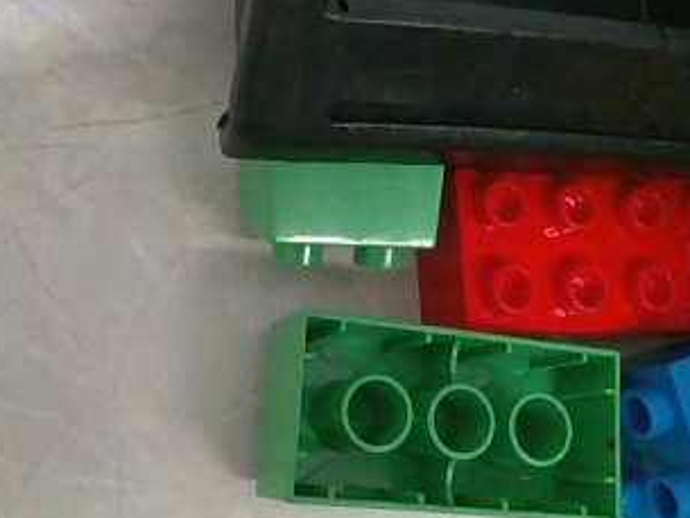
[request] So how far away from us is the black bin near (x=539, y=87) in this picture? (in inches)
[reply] Depth: 5.9 inches.
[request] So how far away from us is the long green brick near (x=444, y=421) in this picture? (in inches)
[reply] Depth: 6.5 inches.
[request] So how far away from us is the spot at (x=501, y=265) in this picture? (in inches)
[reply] Depth: 6.6 inches.
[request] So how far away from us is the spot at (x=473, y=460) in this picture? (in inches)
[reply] Depth: 6.5 inches.
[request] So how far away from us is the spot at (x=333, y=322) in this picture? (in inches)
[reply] Depth: 6.0 inches.
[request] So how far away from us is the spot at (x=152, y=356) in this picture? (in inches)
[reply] Depth: 6.3 inches.
